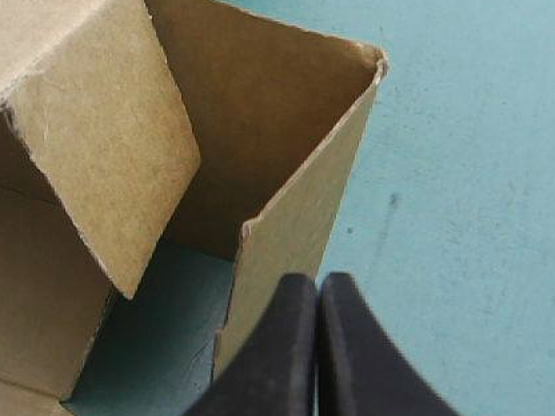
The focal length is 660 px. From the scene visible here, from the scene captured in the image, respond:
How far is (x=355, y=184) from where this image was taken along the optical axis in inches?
16.69

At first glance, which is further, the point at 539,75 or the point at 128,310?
the point at 539,75

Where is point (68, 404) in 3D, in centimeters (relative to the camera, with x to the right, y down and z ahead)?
(-10.5, 9.9, 35.2)

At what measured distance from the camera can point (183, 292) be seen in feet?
1.258

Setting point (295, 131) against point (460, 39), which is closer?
point (295, 131)

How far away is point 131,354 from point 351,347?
0.292 meters

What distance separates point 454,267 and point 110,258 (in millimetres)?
230

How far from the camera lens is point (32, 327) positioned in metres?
0.363

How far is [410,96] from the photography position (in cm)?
46.0

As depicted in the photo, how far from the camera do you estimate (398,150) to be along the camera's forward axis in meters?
0.439

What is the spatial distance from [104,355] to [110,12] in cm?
20.8

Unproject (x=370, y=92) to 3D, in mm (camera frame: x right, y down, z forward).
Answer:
(31, -39, 220)

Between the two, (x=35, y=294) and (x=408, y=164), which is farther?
(x=408, y=164)

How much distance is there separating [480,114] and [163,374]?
0.272m

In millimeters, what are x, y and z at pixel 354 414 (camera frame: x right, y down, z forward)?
(9, 23, 78)

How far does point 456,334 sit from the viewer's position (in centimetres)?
38.6

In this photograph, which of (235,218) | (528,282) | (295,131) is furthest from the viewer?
(528,282)

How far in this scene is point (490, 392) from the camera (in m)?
0.372

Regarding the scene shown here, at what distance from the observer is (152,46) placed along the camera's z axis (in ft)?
0.808

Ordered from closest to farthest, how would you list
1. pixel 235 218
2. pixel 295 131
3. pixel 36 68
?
pixel 36 68 < pixel 295 131 < pixel 235 218

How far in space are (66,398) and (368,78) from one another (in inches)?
9.11

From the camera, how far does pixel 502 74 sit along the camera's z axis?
0.476 metres

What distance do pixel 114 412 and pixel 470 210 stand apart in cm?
24.1
